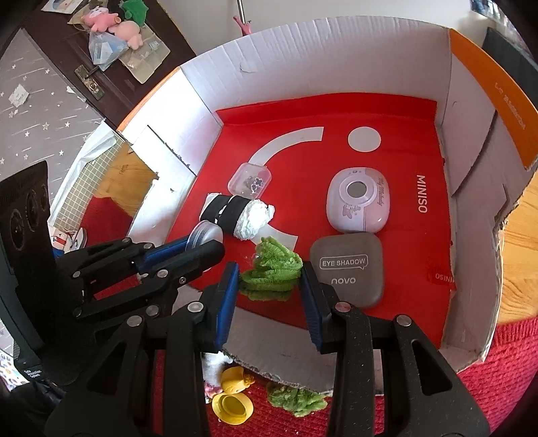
Question: Give the green plush toy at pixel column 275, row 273's coordinates in the camera frame, in mm, with axes x forward, y left, z up.
Answer: (103, -4, -30)

